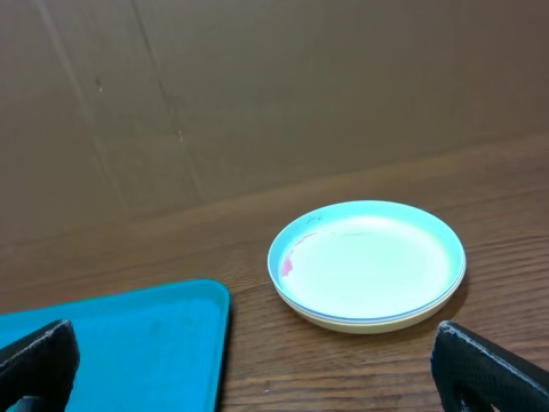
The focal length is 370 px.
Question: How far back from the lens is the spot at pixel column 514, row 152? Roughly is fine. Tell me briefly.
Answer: Roughly 54 cm from the viewpoint.

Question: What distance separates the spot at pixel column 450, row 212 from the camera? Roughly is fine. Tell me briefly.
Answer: That's 45 cm.

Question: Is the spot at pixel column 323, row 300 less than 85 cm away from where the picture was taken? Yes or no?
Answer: yes

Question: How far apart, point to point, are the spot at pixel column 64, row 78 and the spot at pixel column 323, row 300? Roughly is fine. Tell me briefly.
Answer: 52 cm

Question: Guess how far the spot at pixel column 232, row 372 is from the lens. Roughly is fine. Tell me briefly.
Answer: Its depth is about 32 cm.

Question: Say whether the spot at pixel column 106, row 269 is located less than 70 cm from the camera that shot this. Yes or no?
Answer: yes

